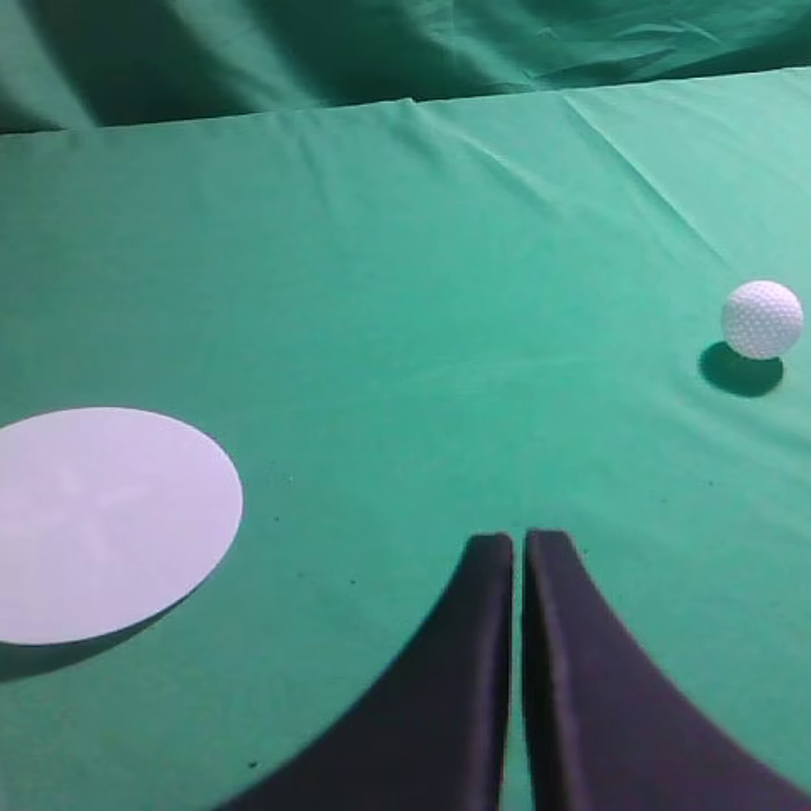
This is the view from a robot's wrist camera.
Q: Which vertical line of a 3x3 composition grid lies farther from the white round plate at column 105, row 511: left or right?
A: right
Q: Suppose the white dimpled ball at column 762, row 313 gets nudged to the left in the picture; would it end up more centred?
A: yes
